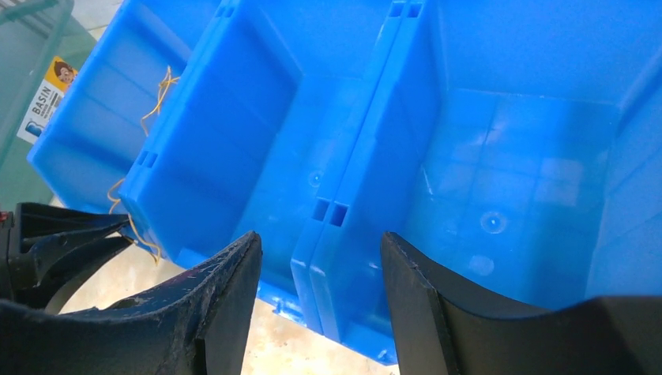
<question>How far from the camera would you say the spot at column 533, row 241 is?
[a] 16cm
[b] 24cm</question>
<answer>b</answer>
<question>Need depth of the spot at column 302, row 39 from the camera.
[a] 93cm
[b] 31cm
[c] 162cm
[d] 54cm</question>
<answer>b</answer>
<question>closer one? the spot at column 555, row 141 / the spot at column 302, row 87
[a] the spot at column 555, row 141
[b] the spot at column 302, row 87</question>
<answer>a</answer>
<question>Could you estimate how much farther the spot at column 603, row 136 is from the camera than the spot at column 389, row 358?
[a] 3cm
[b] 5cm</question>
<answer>b</answer>
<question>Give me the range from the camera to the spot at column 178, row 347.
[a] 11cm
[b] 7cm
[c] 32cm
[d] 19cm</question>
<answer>b</answer>
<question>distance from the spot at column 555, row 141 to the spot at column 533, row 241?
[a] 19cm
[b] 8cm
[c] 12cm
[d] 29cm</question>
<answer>b</answer>
